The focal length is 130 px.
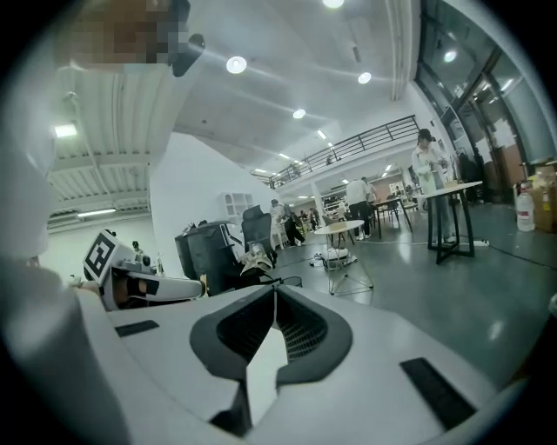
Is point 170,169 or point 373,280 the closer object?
point 373,280

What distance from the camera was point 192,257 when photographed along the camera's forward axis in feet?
5.329

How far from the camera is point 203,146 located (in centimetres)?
299.3

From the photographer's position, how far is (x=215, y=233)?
1.599 meters

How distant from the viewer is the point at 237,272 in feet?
4.600

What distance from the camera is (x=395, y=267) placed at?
1211 millimetres

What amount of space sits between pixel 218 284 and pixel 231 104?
5.560 meters

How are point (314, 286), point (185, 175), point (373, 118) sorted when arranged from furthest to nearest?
point (373, 118)
point (185, 175)
point (314, 286)

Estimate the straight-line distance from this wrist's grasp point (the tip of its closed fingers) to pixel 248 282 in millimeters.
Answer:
1577

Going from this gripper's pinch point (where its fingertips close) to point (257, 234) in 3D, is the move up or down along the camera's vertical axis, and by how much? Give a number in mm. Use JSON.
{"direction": "down", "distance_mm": 120}

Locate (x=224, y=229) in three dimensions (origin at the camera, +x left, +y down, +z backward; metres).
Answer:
(0.730, 0.106, -1.745)

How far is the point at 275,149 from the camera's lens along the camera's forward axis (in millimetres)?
6440

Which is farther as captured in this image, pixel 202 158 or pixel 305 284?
pixel 202 158

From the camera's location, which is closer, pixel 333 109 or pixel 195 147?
pixel 195 147

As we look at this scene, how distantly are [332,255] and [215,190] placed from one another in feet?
9.597

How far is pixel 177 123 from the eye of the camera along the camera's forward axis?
3748mm

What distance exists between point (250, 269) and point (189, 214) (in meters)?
1.909

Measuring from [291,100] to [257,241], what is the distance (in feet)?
17.107

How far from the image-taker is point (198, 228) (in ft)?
4.951

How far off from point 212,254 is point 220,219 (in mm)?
1617

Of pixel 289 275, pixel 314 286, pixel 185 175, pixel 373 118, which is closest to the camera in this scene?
pixel 314 286

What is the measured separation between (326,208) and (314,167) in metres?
2.084

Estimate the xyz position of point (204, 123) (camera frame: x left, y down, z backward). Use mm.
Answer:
(3007, -3993, -4227)

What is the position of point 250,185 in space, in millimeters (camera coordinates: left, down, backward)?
(886, -1155, -4100)

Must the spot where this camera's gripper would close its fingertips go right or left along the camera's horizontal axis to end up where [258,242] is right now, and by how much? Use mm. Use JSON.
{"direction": "left", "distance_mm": 248}

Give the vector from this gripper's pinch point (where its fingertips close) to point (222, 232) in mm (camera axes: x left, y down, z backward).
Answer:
(741, 97, -1589)

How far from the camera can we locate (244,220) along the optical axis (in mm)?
1891
